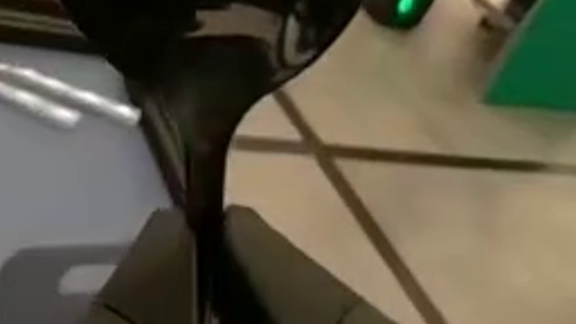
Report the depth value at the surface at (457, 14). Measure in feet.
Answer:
13.0 feet
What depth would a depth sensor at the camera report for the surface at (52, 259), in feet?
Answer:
1.4 feet
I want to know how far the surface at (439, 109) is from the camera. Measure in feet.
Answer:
9.8 feet
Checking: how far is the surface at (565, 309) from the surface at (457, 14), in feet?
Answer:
6.8 feet
